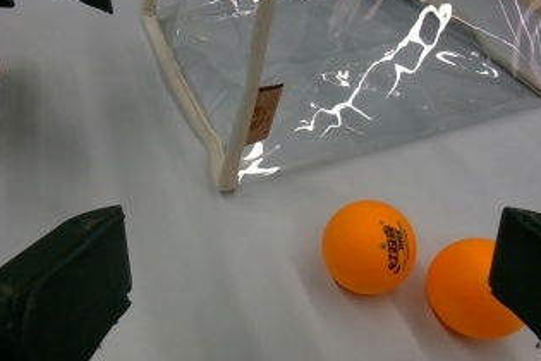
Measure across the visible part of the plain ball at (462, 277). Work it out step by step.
Physical size ≈ 3.8 cm
Endpoints: (451, 244), (484, 338)
Size in pixels = √((484 - 451)² + (338 - 244)²) = 100 px
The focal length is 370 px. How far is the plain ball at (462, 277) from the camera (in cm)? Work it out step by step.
Distance = focal length × physical size / size in pixels = 370 × 3.8 / 100 = 14.1 cm
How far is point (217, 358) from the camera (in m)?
0.150
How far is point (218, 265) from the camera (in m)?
0.176
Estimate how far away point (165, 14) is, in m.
0.309
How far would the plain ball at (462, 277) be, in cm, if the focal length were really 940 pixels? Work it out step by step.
Distance = focal length × physical size / size in pixels = 940 × 3.8 / 100 = 35.7 cm
